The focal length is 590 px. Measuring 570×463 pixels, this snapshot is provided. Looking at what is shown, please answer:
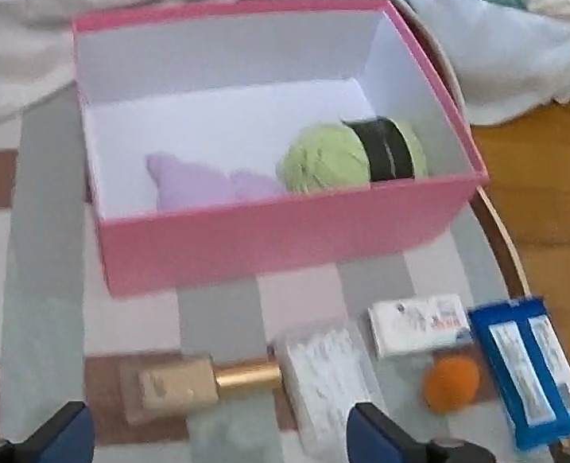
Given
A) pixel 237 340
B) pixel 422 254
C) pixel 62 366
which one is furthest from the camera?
pixel 422 254

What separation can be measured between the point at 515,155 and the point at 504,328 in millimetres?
224

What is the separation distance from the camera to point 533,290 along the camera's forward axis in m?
0.50

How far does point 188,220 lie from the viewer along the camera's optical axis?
1.167 ft

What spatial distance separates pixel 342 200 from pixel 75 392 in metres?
0.22

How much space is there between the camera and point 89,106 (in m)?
0.51

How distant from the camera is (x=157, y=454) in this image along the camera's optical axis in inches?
14.25

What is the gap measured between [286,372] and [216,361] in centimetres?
5.1

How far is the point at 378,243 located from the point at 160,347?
0.601ft

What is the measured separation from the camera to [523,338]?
44.9cm

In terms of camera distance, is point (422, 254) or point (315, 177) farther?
point (422, 254)

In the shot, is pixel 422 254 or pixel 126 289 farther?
pixel 422 254

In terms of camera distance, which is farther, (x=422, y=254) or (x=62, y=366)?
(x=422, y=254)

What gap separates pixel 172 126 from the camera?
1.684 feet

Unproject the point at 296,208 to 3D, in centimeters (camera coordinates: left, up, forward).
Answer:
(-0.8, 1.5, 37.9)

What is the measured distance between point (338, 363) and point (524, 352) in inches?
6.41

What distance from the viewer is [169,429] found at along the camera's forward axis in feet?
1.23

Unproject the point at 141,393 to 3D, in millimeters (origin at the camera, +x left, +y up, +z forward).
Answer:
(96, -109, 383)

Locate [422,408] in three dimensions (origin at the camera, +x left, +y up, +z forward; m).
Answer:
(-0.103, -0.128, 0.416)

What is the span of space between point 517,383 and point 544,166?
0.28m

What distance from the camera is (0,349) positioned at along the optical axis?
14.93 inches

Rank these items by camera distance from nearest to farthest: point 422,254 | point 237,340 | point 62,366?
1. point 62,366
2. point 237,340
3. point 422,254

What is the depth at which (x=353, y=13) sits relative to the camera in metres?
0.50
